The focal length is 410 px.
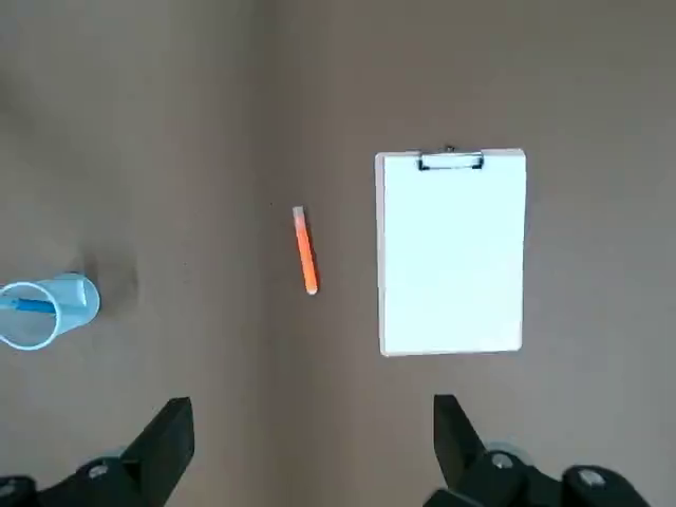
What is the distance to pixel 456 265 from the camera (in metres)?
0.61

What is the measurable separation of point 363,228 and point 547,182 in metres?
0.28

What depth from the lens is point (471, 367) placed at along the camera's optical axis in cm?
63.5

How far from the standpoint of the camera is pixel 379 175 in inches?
23.65

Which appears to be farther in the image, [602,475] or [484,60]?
[484,60]

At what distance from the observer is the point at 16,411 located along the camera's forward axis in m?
0.63

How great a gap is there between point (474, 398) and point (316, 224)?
1.209ft

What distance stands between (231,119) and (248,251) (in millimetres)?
193

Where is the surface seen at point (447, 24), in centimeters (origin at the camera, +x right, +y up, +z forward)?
(15.4, 32.9, 57.9)

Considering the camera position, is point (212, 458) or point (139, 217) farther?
point (212, 458)

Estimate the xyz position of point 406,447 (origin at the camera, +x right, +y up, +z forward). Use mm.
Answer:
(106, -306, 648)

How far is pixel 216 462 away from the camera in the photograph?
646 millimetres

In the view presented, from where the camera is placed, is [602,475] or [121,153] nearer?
[602,475]

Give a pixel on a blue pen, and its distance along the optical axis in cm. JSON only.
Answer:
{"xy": [29, 306], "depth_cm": 52.9}

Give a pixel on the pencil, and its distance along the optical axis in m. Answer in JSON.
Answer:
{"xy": [306, 249], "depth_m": 0.610}

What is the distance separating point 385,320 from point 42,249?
52.6 cm

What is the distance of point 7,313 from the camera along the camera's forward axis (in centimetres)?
54.1

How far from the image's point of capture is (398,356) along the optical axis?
0.63m

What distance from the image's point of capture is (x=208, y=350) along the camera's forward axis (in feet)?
2.06
